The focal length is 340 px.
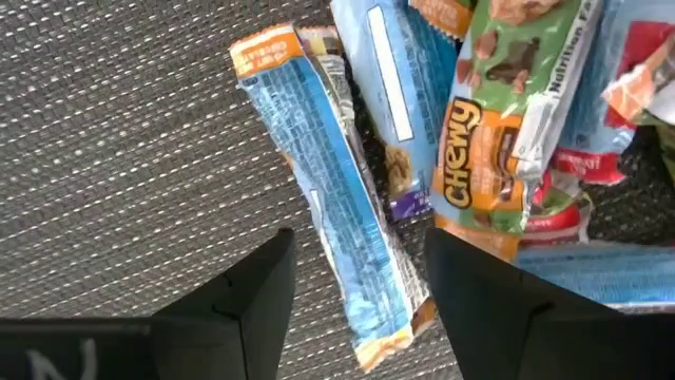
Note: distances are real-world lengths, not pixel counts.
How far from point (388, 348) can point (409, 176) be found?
0.072 meters

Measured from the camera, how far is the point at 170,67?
135mm

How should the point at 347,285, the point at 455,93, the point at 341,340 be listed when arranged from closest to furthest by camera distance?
the point at 455,93, the point at 347,285, the point at 341,340

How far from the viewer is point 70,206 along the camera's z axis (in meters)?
0.144

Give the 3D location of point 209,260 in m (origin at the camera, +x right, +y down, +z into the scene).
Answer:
(-0.055, 0.031, 0.150)

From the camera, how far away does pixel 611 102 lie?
8.1 centimetres

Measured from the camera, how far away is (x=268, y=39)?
0.402 ft

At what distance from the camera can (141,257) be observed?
14.9cm

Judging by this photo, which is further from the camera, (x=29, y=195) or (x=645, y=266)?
(x=29, y=195)

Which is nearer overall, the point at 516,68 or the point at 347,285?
the point at 516,68

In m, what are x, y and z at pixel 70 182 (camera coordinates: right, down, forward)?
(-0.111, -0.002, 0.142)

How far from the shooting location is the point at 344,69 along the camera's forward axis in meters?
0.126

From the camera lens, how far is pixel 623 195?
14.5 centimetres

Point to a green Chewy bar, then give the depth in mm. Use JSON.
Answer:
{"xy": [506, 149], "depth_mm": 104}

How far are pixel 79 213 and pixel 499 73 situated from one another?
0.168 m

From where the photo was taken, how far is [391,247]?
4.96 inches

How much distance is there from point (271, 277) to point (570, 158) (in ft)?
0.345

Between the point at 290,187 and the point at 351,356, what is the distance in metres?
0.084
